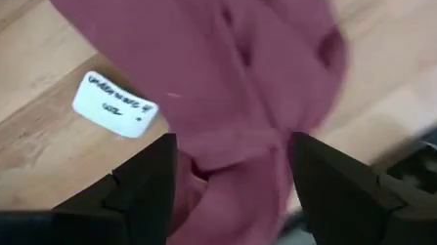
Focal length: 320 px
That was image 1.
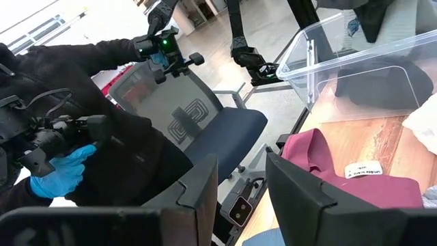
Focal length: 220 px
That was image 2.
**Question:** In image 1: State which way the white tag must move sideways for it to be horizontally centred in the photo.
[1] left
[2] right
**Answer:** [2] right

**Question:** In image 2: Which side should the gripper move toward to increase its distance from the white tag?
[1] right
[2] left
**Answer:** [2] left

